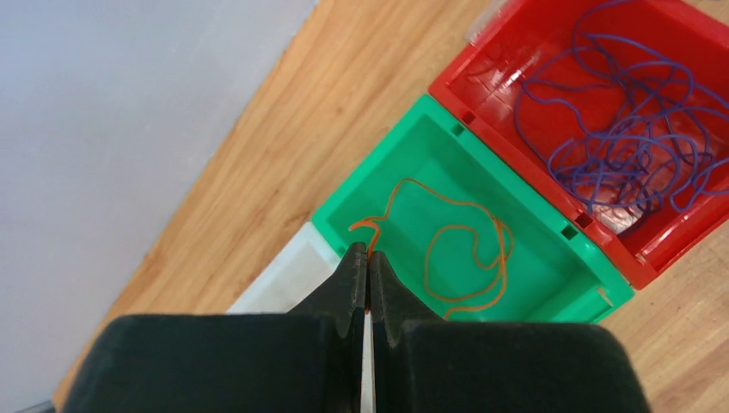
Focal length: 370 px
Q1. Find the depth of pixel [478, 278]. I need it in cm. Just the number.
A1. 30

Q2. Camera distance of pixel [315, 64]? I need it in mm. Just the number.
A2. 370

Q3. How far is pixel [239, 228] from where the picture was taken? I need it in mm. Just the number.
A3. 397

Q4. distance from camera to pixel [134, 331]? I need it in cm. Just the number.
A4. 3

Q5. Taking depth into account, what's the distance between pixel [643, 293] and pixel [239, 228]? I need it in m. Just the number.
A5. 0.36

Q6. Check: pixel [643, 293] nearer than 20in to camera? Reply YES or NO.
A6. YES

